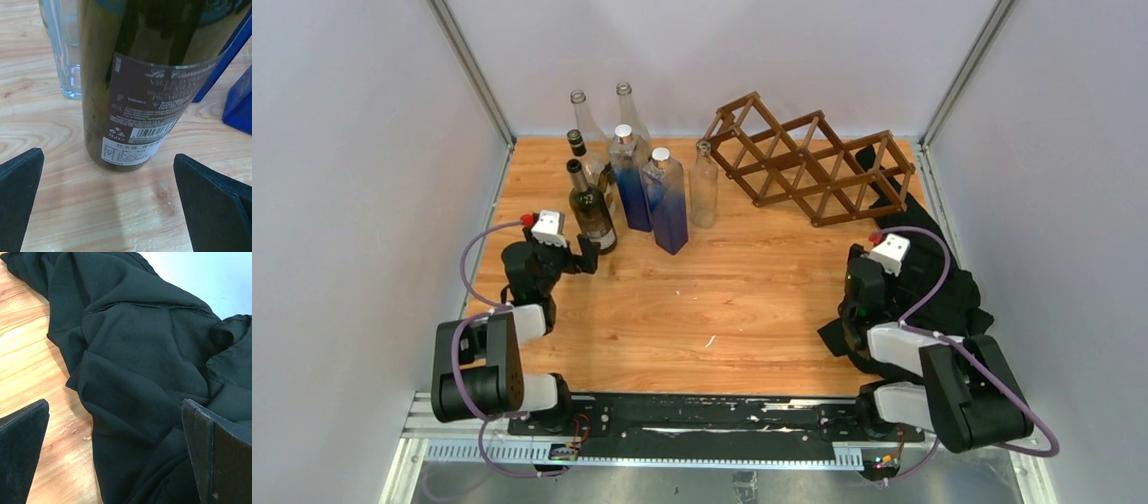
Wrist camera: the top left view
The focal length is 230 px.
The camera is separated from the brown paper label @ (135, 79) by 0.099 meters.
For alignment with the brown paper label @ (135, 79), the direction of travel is right.
